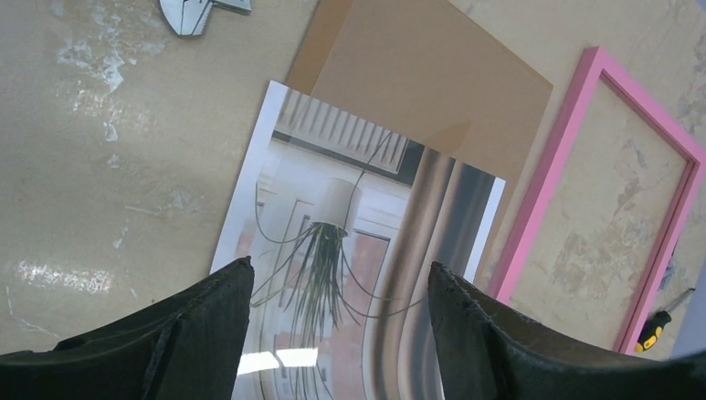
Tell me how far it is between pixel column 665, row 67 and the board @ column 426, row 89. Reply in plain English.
The segment joining pixel column 665, row 67 and the board @ column 426, row 89 has a length of 43.7 cm.
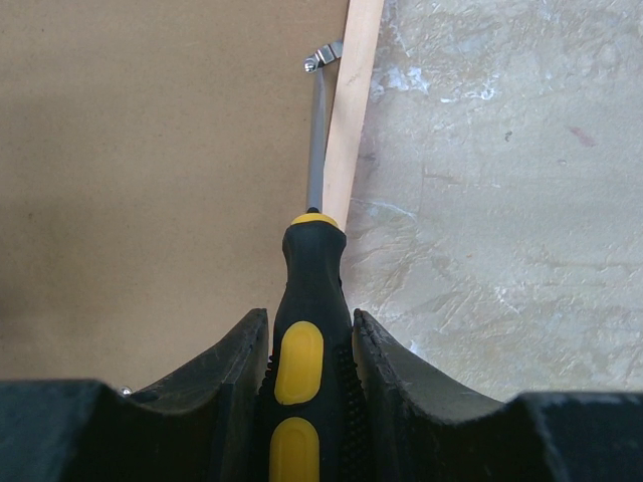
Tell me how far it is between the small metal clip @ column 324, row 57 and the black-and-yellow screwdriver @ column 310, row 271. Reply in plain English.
The segment joining the small metal clip @ column 324, row 57 and the black-and-yellow screwdriver @ column 310, row 271 has a length of 12.4 cm.
